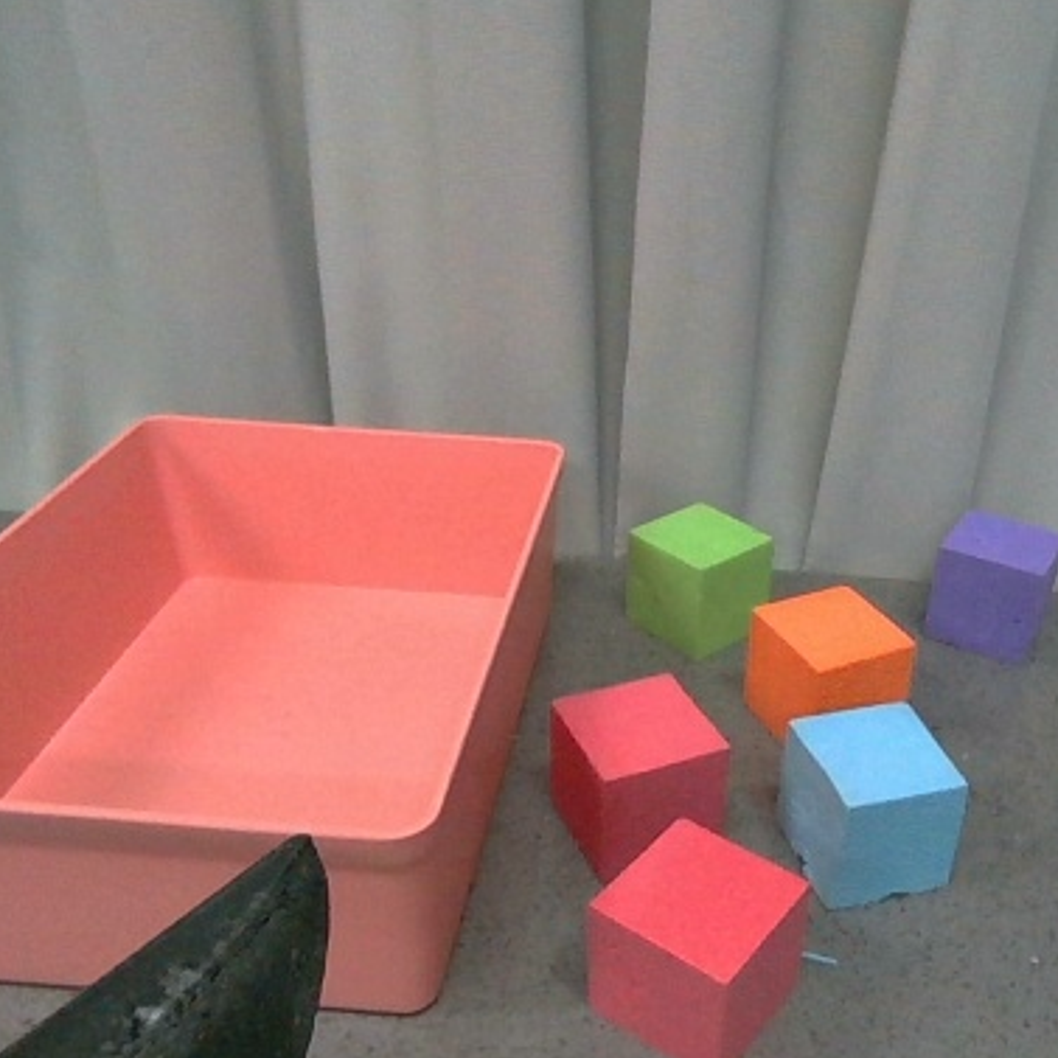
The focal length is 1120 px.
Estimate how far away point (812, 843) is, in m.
0.491
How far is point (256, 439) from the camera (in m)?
0.632
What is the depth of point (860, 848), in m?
0.464
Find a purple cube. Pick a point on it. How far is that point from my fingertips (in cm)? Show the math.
Where the fingertips would meet: pixel (796, 879), depth ≈ 10.2 cm
Purple cube: pixel (1000, 562), depth ≈ 63.0 cm
Forward = object depth - fingertip depth = 63.0 - 10.2 = 52.8 cm
Right of the fingertips ≈ 16.8 cm
Down from the fingertips ≈ -8.2 cm
Straight-line distance = √(forward² + right² + down²) = √(52.8² + 16.8² + (-8.2)²) = 56.0 cm
